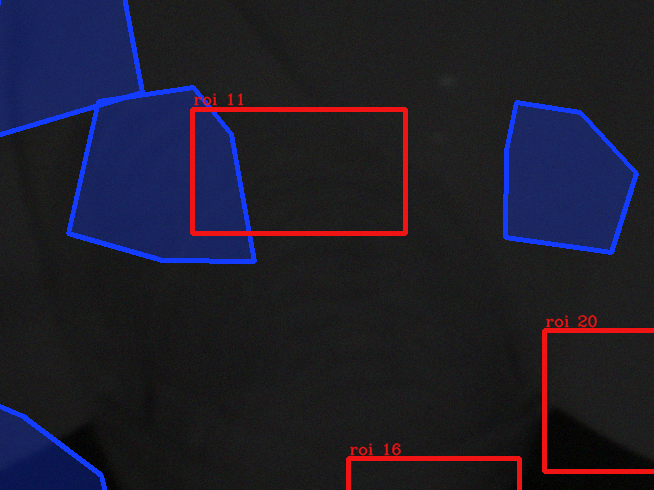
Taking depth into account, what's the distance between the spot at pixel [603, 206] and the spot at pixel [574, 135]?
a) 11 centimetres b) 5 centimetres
b) 5 centimetres

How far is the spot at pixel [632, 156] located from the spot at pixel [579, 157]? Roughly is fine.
3 centimetres.

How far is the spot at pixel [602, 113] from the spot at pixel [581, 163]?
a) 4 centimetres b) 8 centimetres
a) 4 centimetres

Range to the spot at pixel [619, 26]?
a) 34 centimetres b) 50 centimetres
a) 34 centimetres

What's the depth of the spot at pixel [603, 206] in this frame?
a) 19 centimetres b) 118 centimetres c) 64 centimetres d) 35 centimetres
d) 35 centimetres

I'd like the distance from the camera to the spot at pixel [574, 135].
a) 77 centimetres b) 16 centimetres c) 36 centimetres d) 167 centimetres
c) 36 centimetres

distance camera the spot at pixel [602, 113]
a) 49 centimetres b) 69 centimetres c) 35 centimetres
c) 35 centimetres

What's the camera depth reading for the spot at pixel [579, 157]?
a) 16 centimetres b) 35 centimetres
b) 35 centimetres

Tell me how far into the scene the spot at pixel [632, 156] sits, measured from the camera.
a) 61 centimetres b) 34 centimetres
b) 34 centimetres

